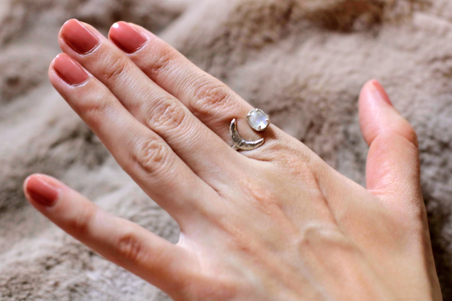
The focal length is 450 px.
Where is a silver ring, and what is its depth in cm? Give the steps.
Pixel: (255, 124)
Edges: (234, 148), (265, 112)
Apparent size = √((265 − 234)² + (148 − 112)²) = 48 px
Physical size ≈ 1.7 cm
Distance from the camera = focal length × physical size / apparent size = 450 × 1.7 / 48 = 15.9 cm
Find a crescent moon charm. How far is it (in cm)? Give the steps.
Pixel: (242, 141)
Edges: (229, 129), (254, 148)
Apparent size = √((254 − 229)² + (148 − 129)²) = 31 px
Physical size ≈ 1.1 cm
Distance from the camera = focal length × physical size / apparent size = 450 × 1.1 / 31 = 16.0 cm
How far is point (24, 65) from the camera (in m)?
0.212
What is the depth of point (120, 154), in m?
0.149
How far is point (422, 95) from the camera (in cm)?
19.1
